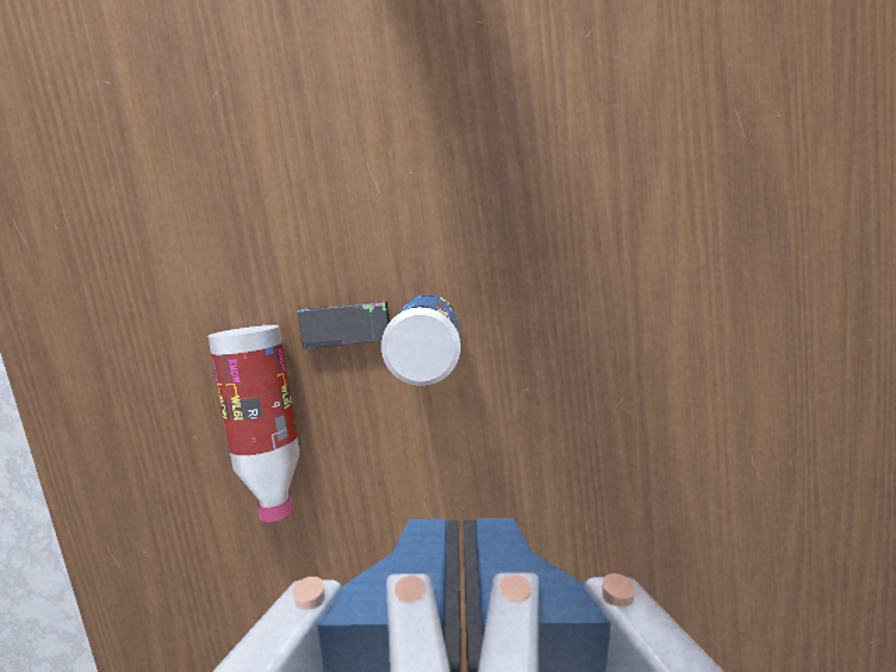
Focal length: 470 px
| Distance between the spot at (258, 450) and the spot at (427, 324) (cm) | 20.6 |
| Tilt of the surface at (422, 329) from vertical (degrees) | 90 |
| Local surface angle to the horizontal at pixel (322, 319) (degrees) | 0 |
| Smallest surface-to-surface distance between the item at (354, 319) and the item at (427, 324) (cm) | 1.0 |
